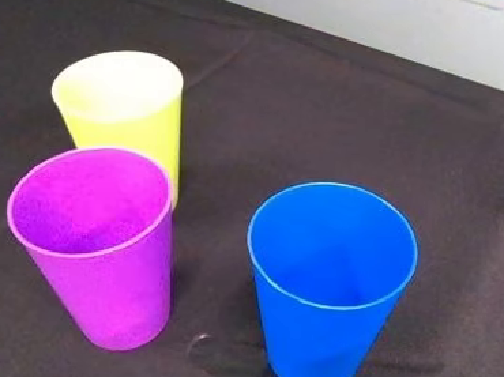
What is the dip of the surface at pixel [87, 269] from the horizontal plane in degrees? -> 83°
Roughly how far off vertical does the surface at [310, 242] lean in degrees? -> 6°
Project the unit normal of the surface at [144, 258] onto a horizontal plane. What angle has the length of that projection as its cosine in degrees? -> 8°
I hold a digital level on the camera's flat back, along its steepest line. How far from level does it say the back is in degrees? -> 48°
